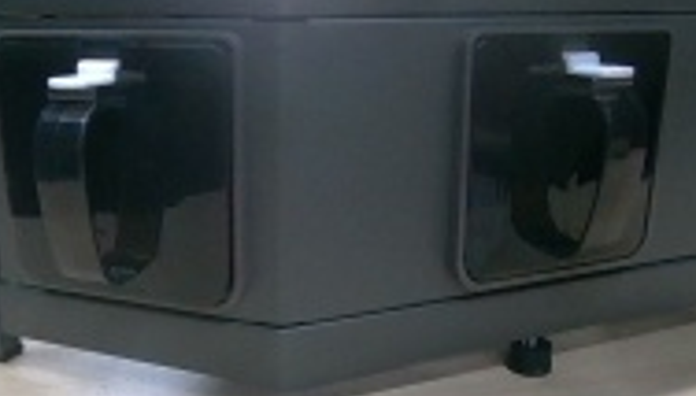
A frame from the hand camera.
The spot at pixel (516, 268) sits 0.259 meters from the camera.
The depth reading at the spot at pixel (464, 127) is 0.239 meters.
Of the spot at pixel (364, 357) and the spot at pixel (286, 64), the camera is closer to the spot at pixel (286, 64).
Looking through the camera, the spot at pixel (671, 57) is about 0.274 meters away.
